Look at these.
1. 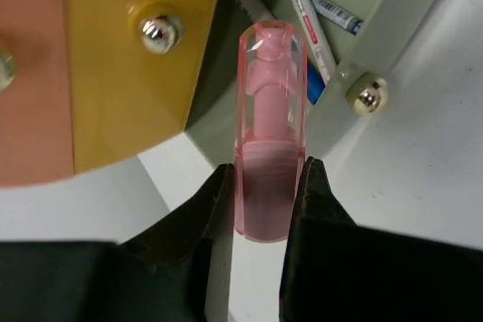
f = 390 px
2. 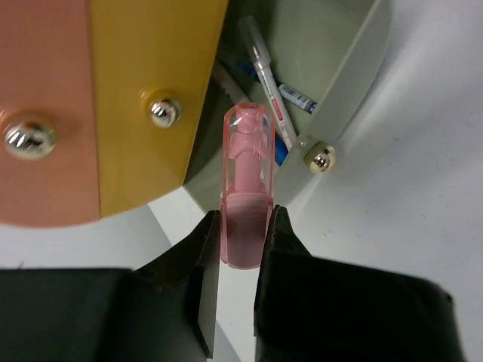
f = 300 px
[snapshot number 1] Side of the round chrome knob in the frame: right.
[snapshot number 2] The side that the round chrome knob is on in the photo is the right.
